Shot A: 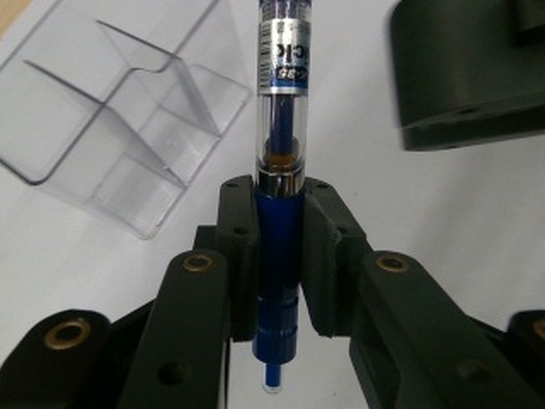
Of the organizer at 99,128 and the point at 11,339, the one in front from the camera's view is the organizer at 99,128.
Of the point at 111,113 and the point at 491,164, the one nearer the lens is the point at 111,113.
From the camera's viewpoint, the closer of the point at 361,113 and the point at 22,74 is the point at 22,74.
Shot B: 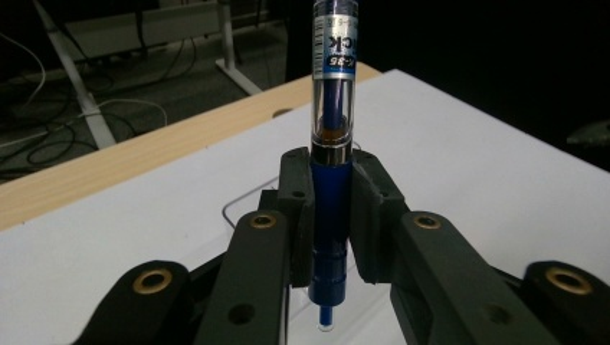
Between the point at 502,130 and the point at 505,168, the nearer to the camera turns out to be the point at 505,168.
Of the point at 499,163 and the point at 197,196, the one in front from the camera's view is the point at 197,196.
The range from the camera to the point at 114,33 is 52.0 in.
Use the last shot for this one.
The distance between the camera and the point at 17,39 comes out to 54.0 in.
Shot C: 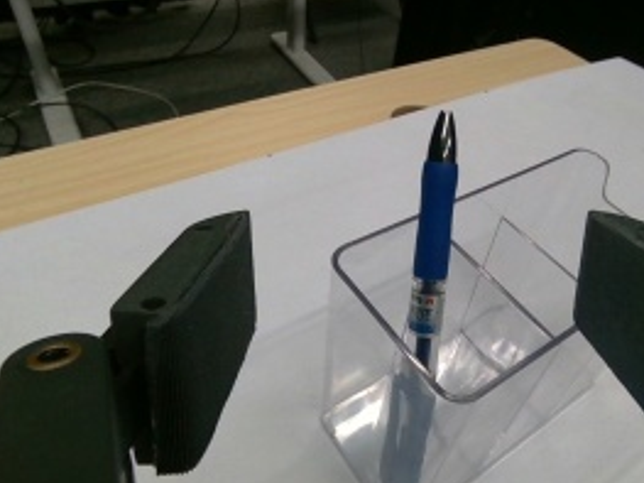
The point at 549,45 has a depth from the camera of 22.0 in.
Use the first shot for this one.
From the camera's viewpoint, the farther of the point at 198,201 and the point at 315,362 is the point at 198,201.
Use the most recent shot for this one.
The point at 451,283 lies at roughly 7.2 in from the camera.
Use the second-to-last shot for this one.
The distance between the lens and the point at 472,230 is 13.2 in.
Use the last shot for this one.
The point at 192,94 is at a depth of 63.6 in.
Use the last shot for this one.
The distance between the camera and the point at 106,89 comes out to 63.5 in.
